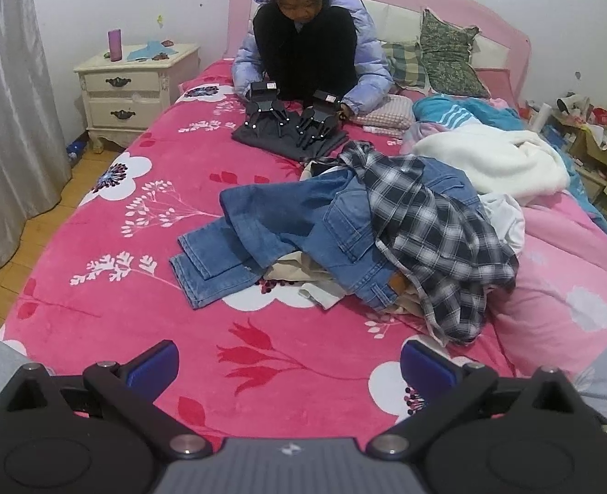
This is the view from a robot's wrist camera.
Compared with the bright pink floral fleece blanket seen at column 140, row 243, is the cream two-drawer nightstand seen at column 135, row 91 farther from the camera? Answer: Yes.
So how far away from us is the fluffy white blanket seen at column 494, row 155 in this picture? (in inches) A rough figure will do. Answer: 26
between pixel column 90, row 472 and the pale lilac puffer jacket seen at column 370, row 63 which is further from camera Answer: pale lilac puffer jacket seen at column 370, row 63
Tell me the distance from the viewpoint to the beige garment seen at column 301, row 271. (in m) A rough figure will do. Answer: 0.65
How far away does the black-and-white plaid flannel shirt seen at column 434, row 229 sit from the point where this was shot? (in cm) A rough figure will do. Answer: 54
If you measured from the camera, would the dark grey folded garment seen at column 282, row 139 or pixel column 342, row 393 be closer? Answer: pixel column 342, row 393
